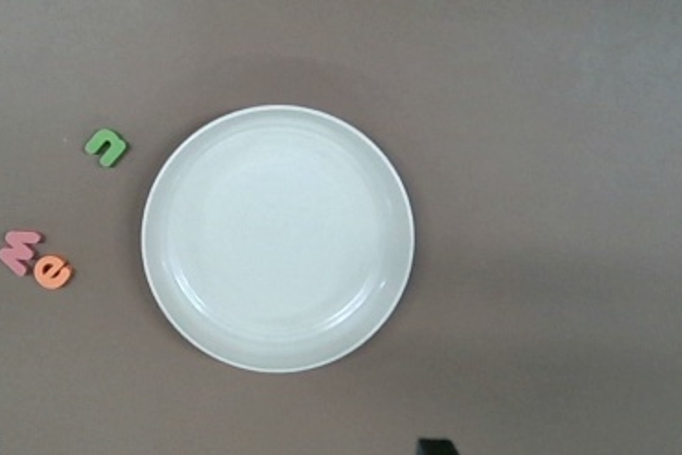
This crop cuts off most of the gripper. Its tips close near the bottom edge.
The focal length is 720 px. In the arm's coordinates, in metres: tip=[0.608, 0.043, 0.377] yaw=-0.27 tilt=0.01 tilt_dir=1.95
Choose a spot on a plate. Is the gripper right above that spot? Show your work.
Plate: pixel (277, 236)
Going straight down, the gripper lands at: (242, 220)
Gap right in the image ≈ 0.025 m
Gap up in the image ≈ -0.013 m
Image right, in the arm's axes = (cos(yaw), sin(yaw)) = (cos(-0.27), sin(-0.27)) = (0.964, -0.267)
Image up, in the arm's axes = (-sin(yaw), cos(yaw)) = (0.267, 0.964)
Move = gap right * image right + gap up * image up = 0.025 * (0.964, -0.267) + (-0.013) * (0.267, 0.964) = (0.021, -0.019) m
Goal = tip + move = (0.608, 0.043) + (0.021, -0.019) = (0.629, 0.024) m
Length of the move = sqrt(0.021^2 + (-0.019)^2) = 0.028 m
Lined up (within 0.02 m)? 0.028 >= 0.02, so no
